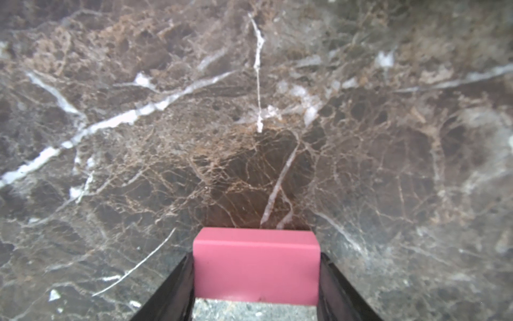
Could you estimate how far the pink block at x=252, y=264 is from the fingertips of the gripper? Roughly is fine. Approximately 1 cm.
